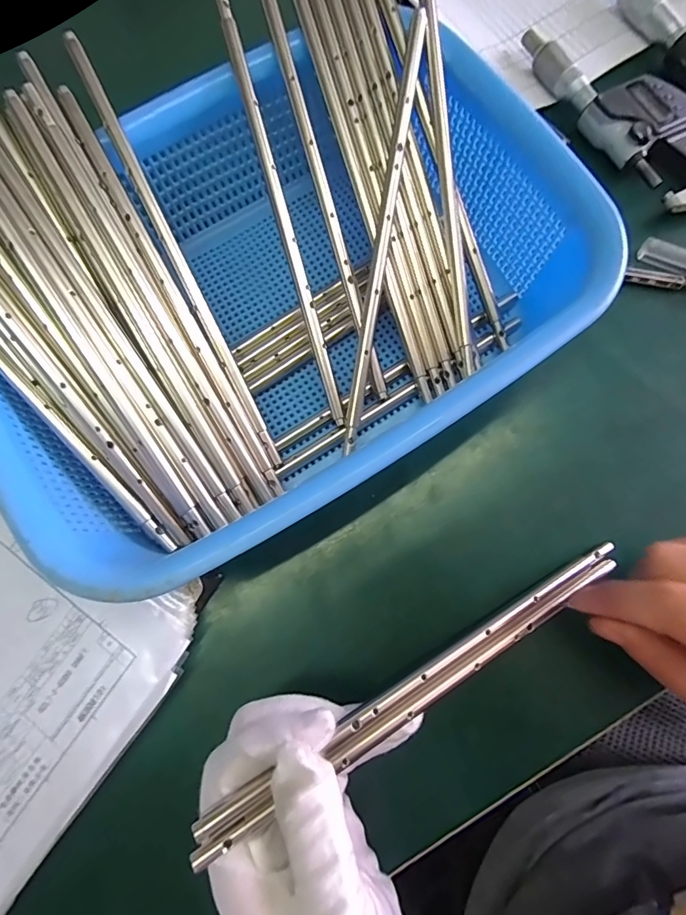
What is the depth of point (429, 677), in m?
0.193
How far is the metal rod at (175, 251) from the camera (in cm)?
22.9
